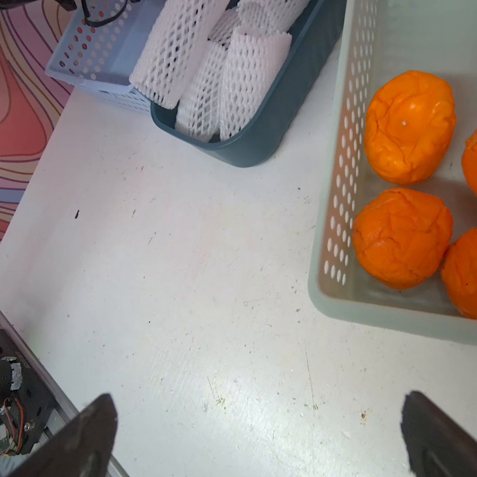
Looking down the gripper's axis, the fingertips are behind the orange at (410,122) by 17 cm.
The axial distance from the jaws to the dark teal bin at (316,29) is 28 cm.
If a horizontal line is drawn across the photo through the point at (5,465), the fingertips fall above it.
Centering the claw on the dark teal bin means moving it 5 cm to the right and 13 cm up.
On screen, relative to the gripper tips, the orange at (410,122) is higher.
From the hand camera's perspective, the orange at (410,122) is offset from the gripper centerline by 6 cm up.
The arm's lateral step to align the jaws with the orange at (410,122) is 11 cm to the right.
